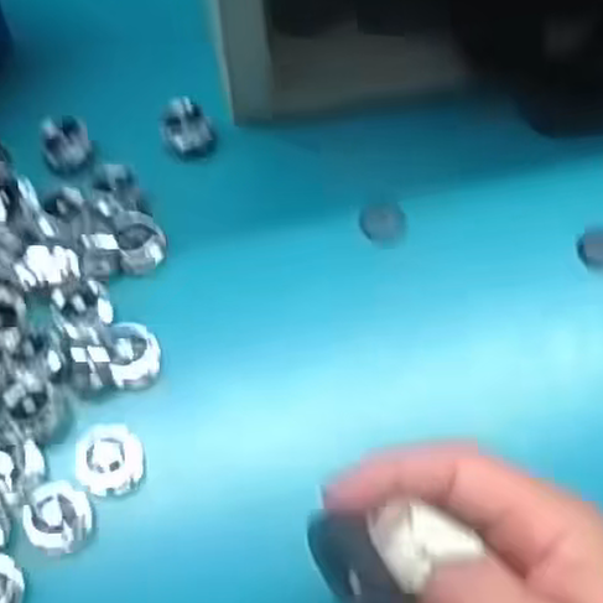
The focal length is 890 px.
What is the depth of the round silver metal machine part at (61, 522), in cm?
34.7
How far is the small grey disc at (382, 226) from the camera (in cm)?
40.1
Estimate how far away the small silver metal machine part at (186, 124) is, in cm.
40.9
